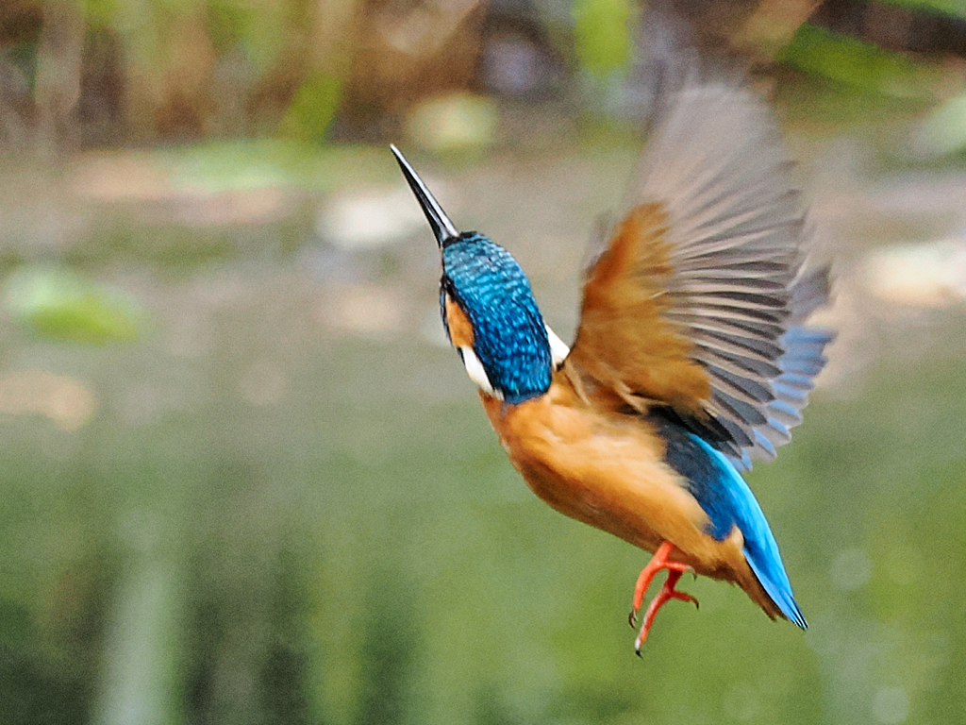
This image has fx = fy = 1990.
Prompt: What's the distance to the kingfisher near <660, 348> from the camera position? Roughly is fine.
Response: About 0.51 meters

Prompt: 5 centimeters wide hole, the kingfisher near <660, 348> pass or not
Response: No

